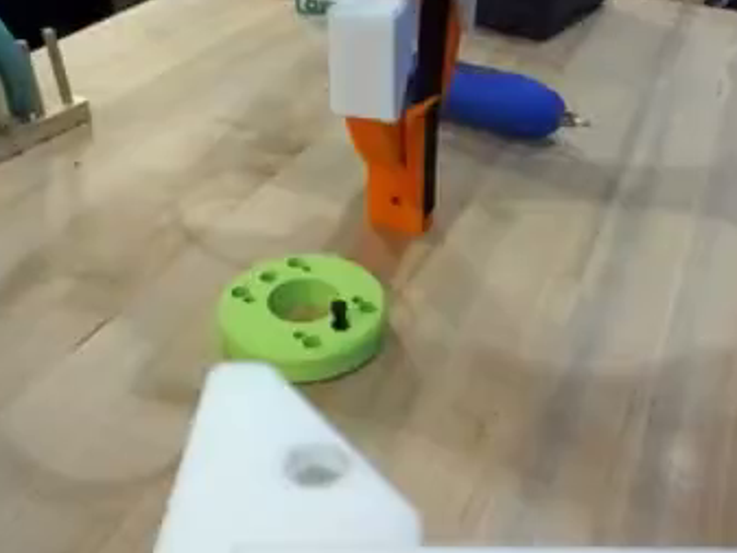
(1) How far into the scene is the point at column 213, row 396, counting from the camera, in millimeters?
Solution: It's 151 mm away.
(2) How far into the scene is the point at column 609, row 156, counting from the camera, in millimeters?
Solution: It's 591 mm away.
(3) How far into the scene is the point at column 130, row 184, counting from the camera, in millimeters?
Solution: It's 558 mm away.
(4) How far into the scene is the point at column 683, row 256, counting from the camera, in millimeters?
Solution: It's 486 mm away.
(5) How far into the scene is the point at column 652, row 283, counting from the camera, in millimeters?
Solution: It's 466 mm away.
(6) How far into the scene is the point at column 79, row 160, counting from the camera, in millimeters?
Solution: It's 584 mm away.
